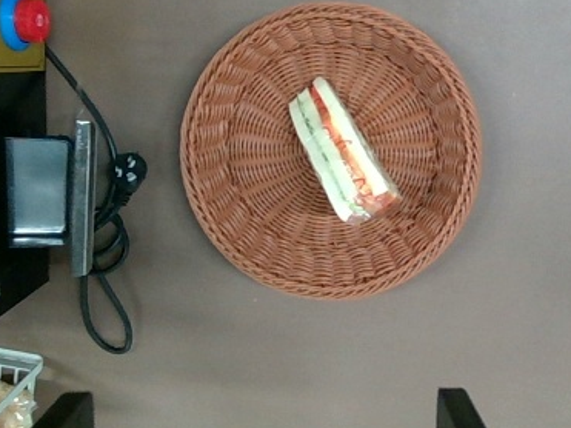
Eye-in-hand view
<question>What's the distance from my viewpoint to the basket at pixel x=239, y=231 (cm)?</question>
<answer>61.1</answer>
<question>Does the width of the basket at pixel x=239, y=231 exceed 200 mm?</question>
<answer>yes</answer>
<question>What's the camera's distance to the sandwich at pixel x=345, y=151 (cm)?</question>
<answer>53.1</answer>
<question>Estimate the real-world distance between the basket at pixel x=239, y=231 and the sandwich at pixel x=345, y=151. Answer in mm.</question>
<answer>157</answer>
